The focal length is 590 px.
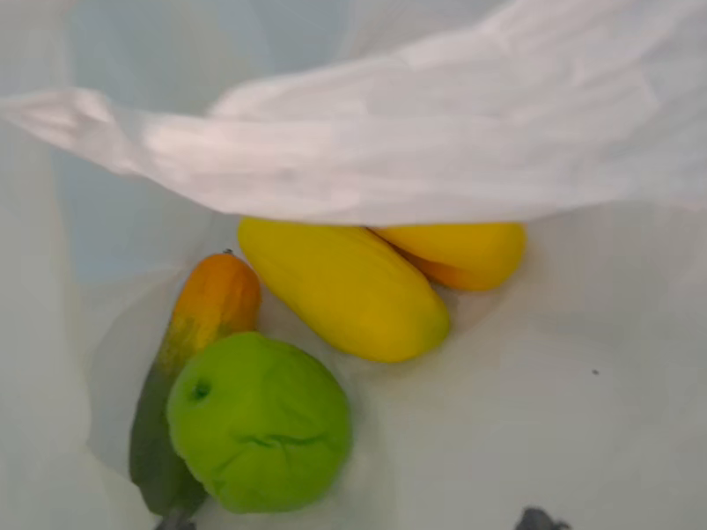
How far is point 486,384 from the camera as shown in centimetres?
26.7

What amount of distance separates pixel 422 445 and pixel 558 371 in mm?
66

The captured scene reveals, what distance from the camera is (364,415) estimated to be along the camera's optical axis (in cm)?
29.0

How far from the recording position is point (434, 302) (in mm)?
280

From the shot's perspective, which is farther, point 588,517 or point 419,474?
point 419,474

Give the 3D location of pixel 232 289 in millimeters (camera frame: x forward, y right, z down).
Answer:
(316, -63, 11)

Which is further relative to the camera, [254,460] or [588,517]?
[254,460]

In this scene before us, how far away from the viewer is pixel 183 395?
271 mm

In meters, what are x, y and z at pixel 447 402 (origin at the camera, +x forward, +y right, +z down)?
(0.272, 0.043, 0.057)

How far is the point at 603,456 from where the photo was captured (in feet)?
0.766

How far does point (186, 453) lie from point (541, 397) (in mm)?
154

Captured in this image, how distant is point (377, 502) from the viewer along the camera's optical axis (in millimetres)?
271

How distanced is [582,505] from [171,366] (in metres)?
0.197

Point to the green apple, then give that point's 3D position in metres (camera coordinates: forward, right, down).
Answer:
(259,433), at (0.256, -0.039, 0.066)

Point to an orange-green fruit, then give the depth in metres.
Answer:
(203, 323), 0.308 metres

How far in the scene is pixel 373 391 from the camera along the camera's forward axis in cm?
29.3

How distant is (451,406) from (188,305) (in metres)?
0.145

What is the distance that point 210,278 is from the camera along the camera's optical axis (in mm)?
321
